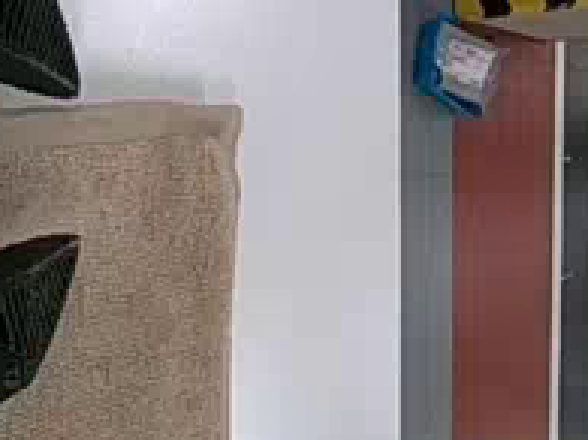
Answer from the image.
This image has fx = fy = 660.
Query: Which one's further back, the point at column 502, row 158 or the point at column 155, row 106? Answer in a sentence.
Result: The more distant is the point at column 502, row 158.
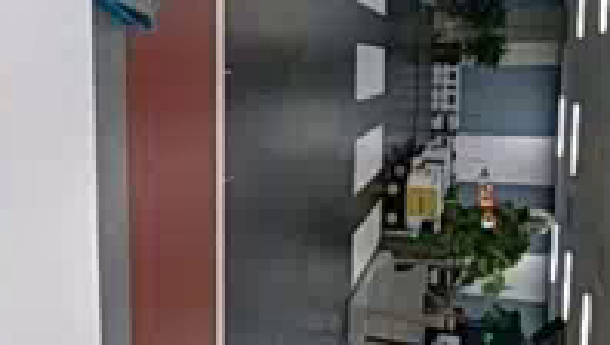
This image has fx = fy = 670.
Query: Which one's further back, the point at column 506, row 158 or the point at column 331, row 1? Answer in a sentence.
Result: The more distant is the point at column 506, row 158.
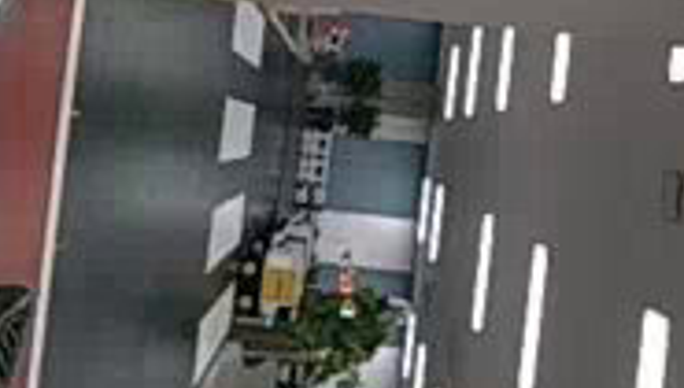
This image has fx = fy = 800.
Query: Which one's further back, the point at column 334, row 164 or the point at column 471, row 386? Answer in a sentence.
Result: The more distant is the point at column 334, row 164.
